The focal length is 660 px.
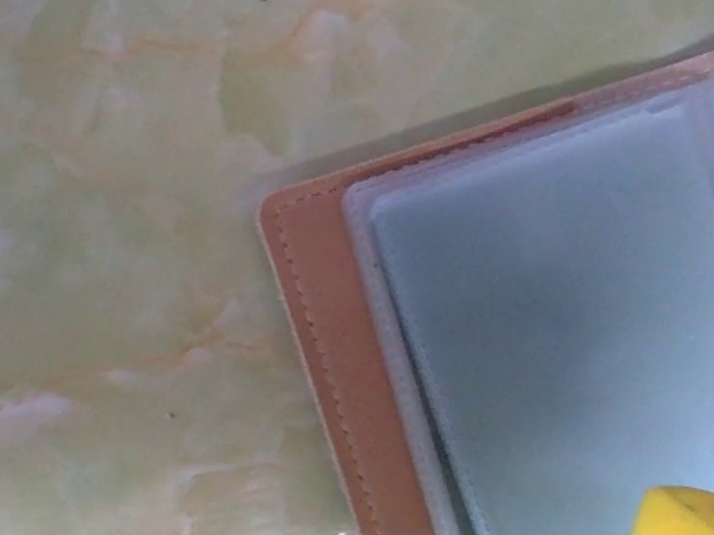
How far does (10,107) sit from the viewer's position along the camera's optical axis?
119 millimetres

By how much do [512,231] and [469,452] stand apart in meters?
0.040

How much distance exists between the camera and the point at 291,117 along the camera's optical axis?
12.1 cm

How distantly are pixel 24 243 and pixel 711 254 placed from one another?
0.126m

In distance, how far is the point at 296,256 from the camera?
0.119 m

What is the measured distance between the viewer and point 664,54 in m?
0.123

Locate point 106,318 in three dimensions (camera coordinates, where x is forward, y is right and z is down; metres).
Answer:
(0.122, -0.048, 0.010)

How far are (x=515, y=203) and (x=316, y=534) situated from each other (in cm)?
7.2

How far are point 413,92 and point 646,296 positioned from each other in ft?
0.180

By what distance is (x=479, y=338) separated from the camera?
0.388 ft

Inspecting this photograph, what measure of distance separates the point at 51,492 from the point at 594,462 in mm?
103

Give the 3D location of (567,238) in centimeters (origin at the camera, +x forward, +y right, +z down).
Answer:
(11.8, 3.6, -0.5)

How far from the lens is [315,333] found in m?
0.120

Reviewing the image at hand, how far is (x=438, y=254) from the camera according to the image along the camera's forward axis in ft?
0.384

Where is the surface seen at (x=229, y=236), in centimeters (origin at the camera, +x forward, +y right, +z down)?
(12.2, -2.4, -0.6)

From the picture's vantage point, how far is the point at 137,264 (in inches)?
4.79

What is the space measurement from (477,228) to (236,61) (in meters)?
0.054

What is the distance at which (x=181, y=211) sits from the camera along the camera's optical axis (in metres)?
0.121
